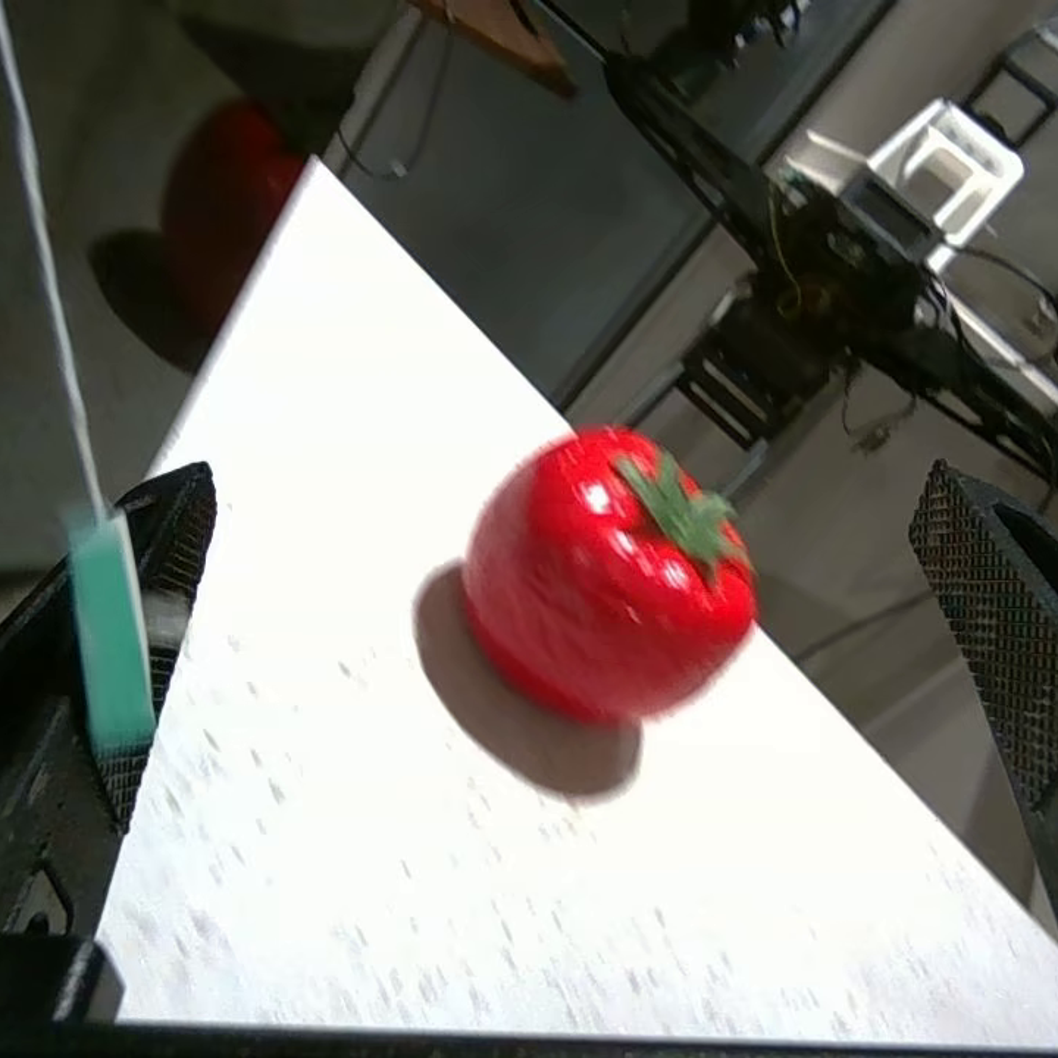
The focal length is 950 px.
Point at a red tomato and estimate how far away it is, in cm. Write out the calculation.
Pixel: (610, 573)
Edge pixels: (498, 488), (711, 677)
Span in pixels = sqrt((711 - 498)**2 + (677 - 488)**2) = 285 px
Real span ~ 7.1 cm
Depth = focal length * real span / span in pixels = 950 * 7.1 / 285 = 23.7 cm
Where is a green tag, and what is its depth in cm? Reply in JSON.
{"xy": [109, 645], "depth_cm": 8.6}
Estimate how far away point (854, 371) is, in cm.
107.3
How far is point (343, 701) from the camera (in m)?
0.225
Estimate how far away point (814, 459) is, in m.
1.224
